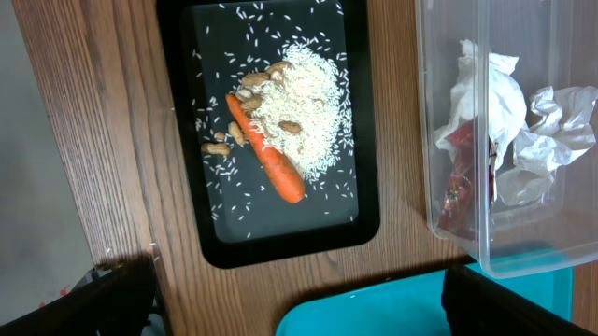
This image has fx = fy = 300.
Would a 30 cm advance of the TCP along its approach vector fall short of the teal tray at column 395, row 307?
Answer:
no
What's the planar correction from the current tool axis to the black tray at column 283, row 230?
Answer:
1.9 cm left, 14.3 cm down
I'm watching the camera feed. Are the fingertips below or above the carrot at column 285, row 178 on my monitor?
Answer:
below
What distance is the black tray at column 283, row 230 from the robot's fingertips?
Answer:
~25.4 cm
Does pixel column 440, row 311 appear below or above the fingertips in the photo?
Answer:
below
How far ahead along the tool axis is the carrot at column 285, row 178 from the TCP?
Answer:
~20.5 cm
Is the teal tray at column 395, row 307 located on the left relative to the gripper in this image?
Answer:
no
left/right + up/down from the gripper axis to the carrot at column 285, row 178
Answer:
1.5 cm left, 7.4 cm down
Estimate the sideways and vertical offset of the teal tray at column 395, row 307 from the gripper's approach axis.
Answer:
12.4 cm right, 26.2 cm down
